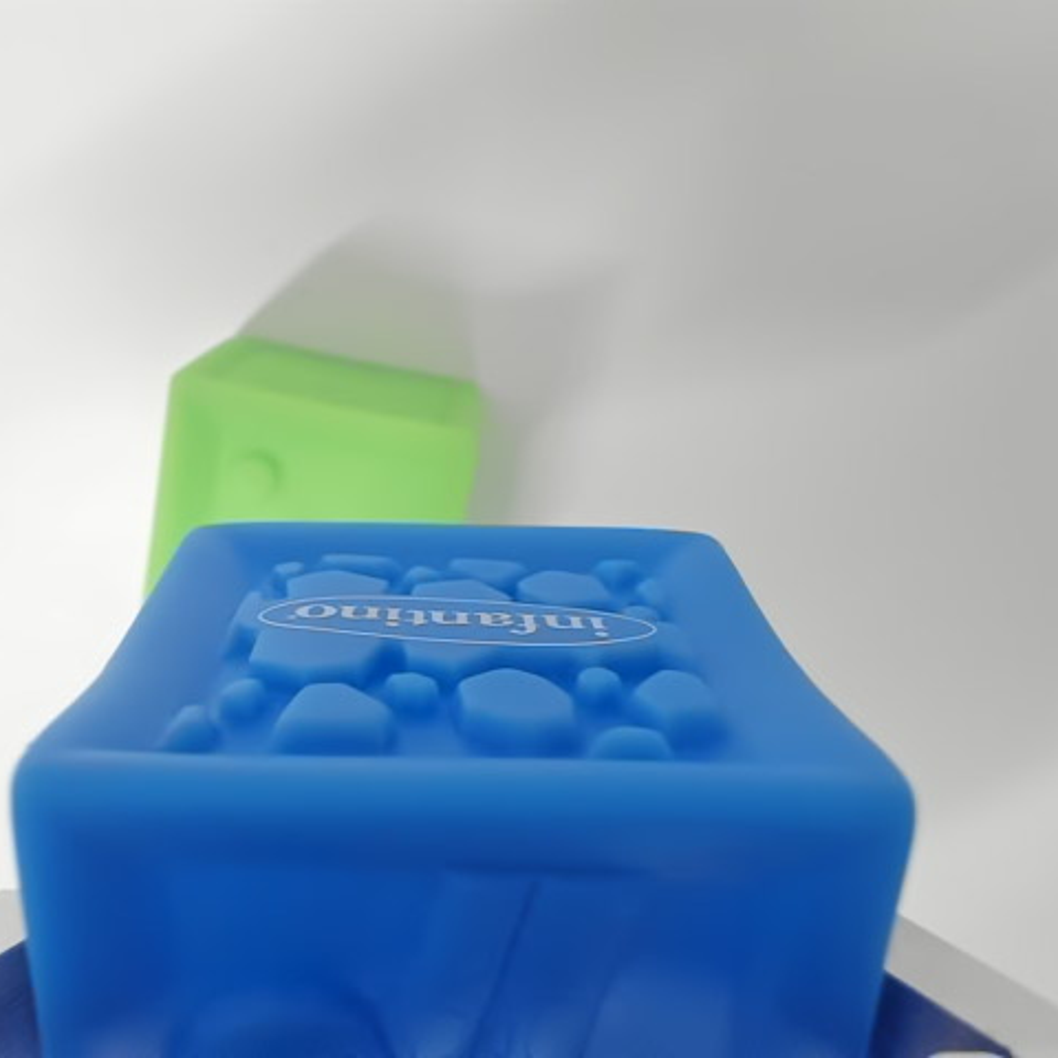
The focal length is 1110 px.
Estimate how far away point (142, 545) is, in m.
0.251
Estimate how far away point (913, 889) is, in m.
0.275
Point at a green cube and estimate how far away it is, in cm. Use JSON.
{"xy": [281, 430], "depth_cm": 19.3}
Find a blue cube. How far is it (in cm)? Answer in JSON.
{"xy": [397, 792], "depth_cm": 7.1}
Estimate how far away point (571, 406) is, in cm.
24.1
